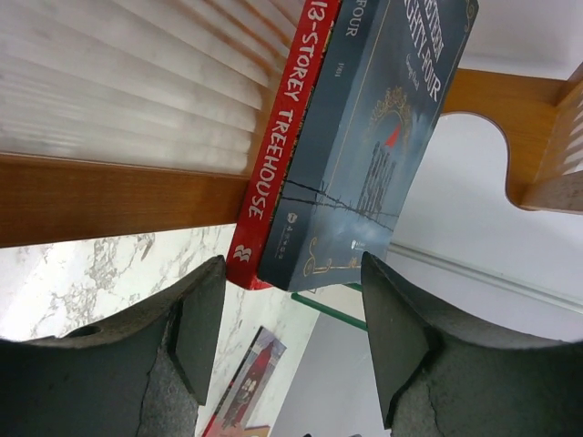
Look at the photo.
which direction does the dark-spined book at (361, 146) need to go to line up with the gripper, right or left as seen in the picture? Left.
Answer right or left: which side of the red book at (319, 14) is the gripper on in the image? Left.
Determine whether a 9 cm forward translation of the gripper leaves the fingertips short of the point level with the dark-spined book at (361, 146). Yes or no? No.
